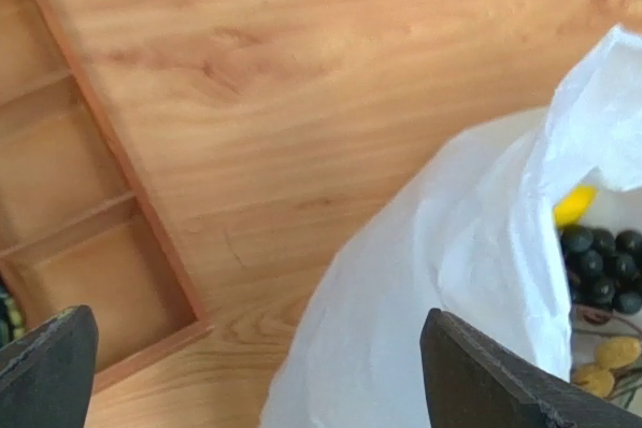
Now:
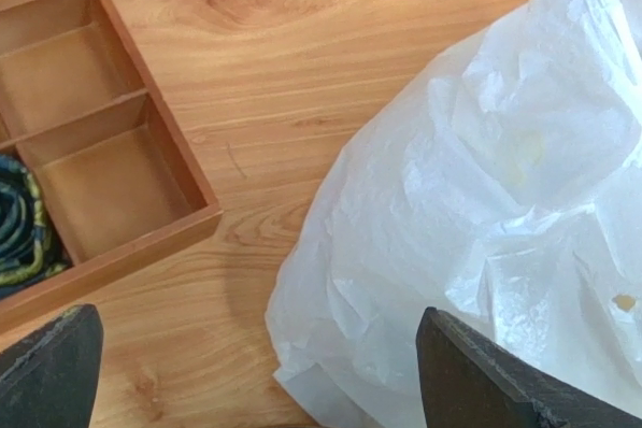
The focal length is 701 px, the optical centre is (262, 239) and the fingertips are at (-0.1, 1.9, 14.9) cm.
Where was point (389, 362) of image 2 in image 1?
out of view
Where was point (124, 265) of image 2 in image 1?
[112, 373]
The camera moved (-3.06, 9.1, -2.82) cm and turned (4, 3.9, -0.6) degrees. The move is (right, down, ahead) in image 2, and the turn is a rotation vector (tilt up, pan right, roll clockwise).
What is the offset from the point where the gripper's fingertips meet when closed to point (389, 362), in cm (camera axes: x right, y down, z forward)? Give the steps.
Match in image 1: out of view, so can't triangulate
Depth ≈ 35.6 cm
Right of the camera = (x - centre x) · depth / focal length = (389 - 262) · 35.6 / 701 = 6.4 cm
Down from the camera = (y - centre y) · depth / focal length = (362 - 239) · 35.6 / 701 = 6.2 cm
Offset = (right, down, depth) - fingertips = (6.4, 6.2, 35.6) - (-0.1, 1.9, 14.9) = (6.5, 4.3, 20.7) cm
Between the fingers? no
